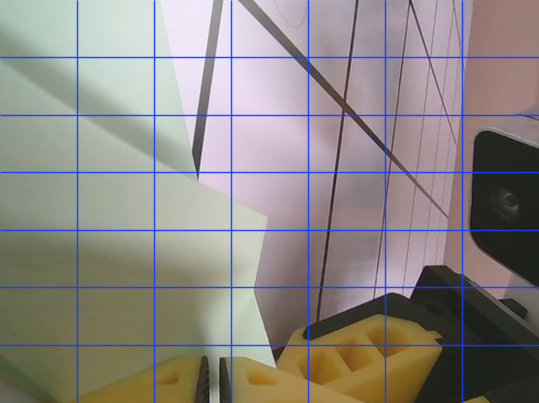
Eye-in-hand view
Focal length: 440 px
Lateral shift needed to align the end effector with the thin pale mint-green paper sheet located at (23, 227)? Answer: Left by 27 mm.
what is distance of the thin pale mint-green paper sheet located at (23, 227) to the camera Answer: About 61 mm.
